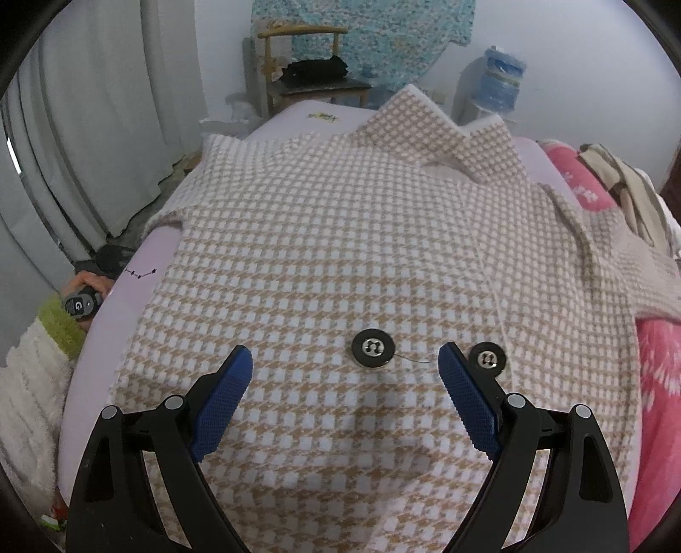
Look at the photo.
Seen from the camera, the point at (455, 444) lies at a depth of 11.6 cm.
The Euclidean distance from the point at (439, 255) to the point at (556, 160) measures 48.7 cm.
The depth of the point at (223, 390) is 8.0 cm.
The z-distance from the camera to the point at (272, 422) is 12.9 cm.
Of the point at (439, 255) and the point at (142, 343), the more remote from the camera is the point at (439, 255).
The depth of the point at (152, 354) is 14.6 cm.
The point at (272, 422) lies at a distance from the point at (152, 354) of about 10.4 cm.
